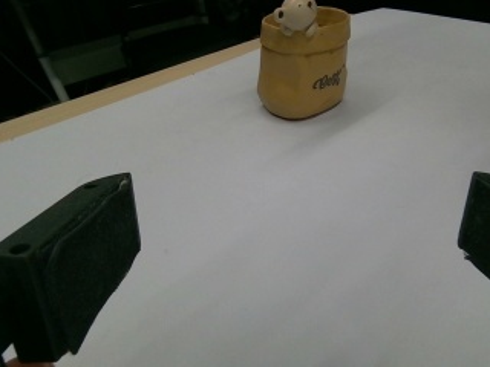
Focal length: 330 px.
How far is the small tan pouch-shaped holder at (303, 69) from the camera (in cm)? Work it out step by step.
Real span: about 7.3 cm
Opposite edges: (260, 57), (344, 62)
Span in the image = sqrt((344 - 260)^2 + (62 - 57)^2) = 84 px
Depth = focal length * real span / span in the image = 330 * 7.3 / 84 = 28.7 cm
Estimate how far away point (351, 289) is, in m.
0.17
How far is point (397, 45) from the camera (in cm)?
43.9
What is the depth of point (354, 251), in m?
0.19
